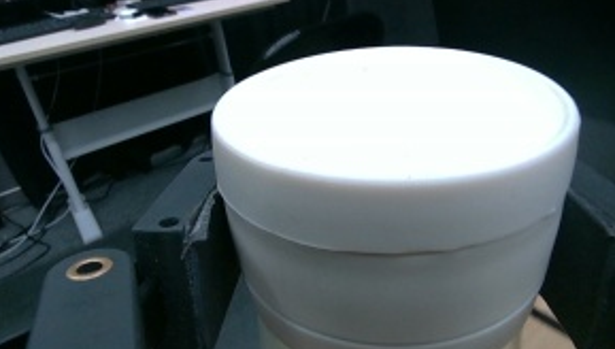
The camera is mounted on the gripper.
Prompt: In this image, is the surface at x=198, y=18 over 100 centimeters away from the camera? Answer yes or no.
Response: yes

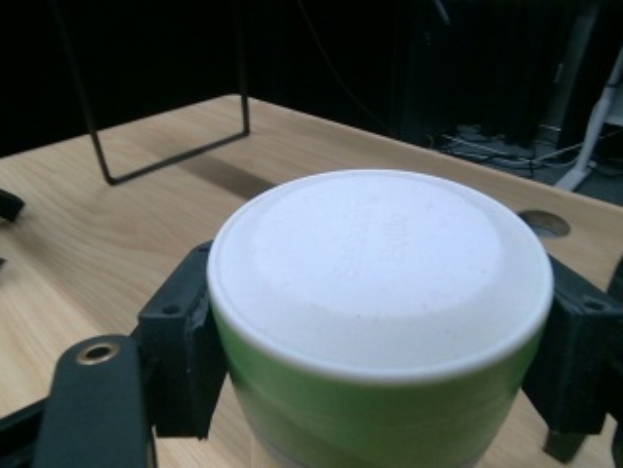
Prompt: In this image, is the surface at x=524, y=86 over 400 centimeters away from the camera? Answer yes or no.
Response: no

